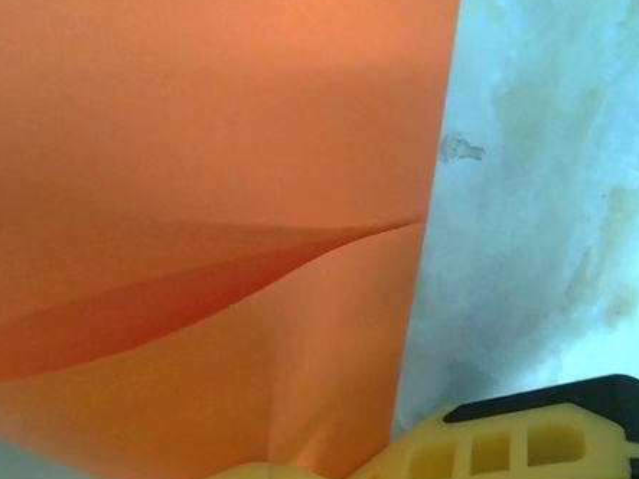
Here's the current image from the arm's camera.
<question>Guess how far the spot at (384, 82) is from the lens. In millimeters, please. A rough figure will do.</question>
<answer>About 98 mm.</answer>
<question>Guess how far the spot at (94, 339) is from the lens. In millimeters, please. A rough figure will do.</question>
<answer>About 74 mm.</answer>
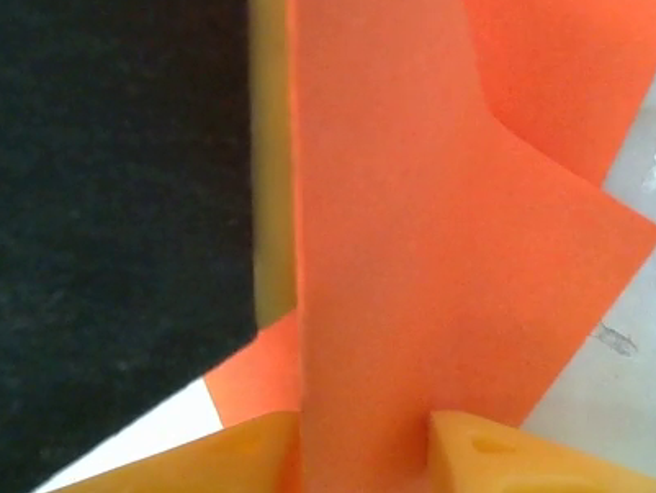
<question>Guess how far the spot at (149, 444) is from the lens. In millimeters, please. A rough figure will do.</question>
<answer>About 121 mm.</answer>
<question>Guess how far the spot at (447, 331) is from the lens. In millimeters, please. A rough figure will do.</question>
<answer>About 85 mm.</answer>
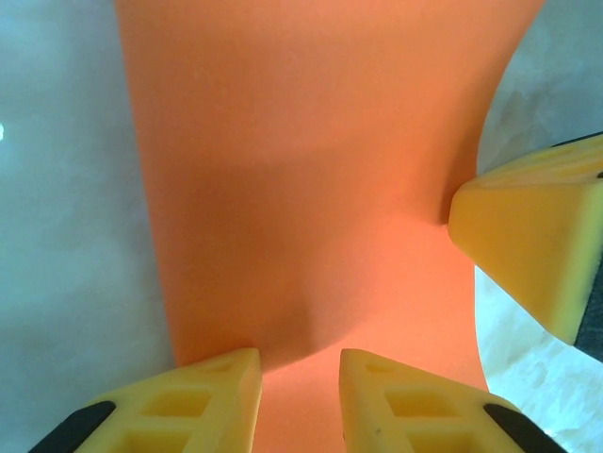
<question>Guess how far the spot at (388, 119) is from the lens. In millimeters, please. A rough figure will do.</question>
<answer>About 89 mm.</answer>
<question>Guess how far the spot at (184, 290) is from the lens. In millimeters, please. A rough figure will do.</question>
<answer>About 79 mm.</answer>
